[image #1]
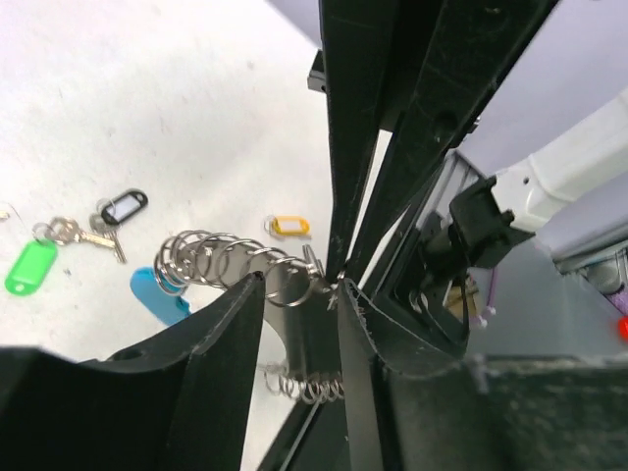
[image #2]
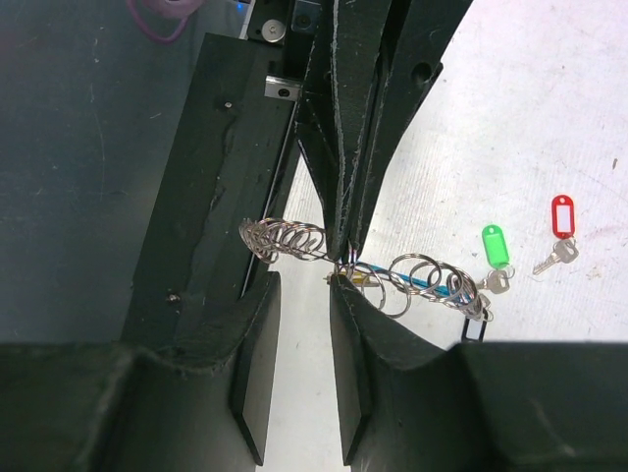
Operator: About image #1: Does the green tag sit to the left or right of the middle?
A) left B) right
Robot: A
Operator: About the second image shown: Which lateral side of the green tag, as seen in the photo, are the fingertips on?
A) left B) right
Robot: A
